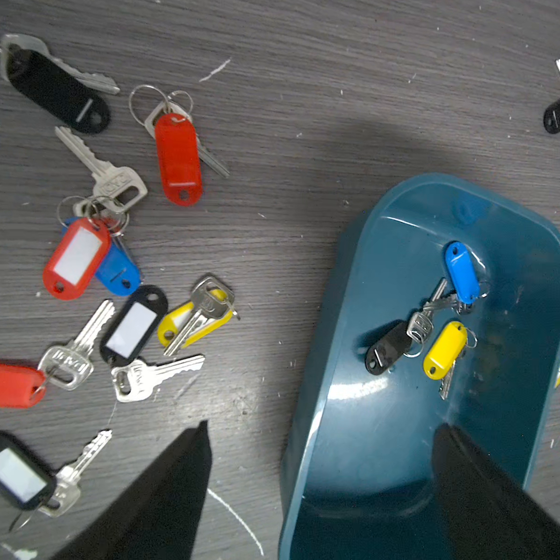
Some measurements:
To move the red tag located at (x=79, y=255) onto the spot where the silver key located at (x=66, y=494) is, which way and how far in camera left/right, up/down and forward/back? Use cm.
left 1.9 / down 13.3 / forward 1.6

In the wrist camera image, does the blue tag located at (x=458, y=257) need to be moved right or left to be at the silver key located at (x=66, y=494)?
left

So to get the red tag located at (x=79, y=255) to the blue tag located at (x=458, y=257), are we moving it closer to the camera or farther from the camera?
farther

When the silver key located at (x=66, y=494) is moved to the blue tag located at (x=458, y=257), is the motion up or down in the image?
up

